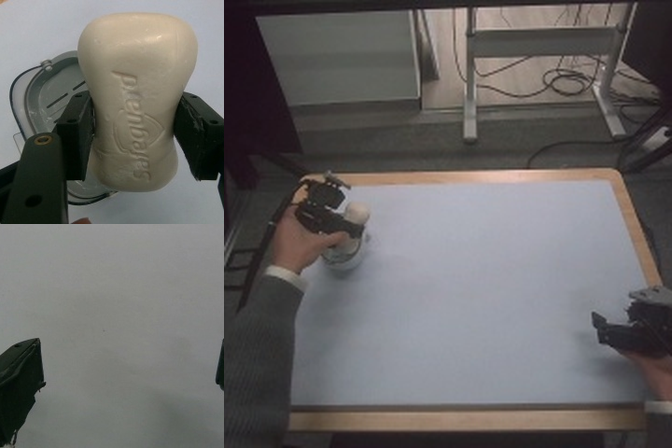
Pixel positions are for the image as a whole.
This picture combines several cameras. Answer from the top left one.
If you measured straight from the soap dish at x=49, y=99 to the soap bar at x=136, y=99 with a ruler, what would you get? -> 12.3 centimetres
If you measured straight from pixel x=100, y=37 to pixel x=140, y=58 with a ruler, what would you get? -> 1.9 centimetres
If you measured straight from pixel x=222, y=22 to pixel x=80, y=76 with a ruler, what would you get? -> 18.1 centimetres
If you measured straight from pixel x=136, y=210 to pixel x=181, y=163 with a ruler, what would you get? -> 6.3 centimetres
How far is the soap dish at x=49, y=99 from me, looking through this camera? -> 19.4 centimetres
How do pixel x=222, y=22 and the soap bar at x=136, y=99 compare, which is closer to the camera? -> The soap bar at x=136, y=99
